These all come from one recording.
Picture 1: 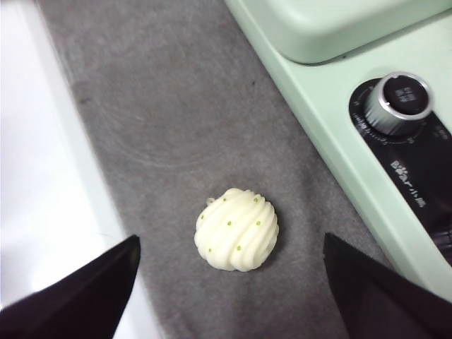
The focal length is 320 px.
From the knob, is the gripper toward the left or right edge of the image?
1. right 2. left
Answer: 2
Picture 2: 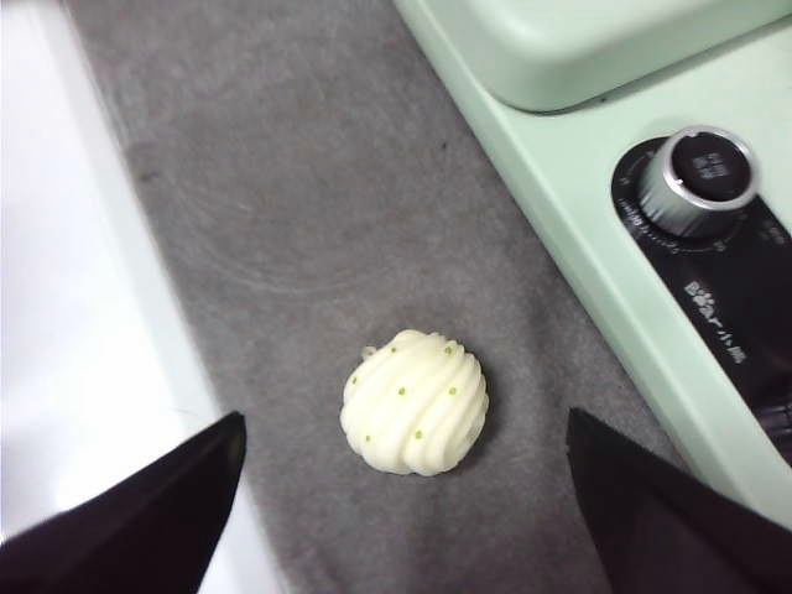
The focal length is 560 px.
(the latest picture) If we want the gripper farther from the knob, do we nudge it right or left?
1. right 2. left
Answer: 2
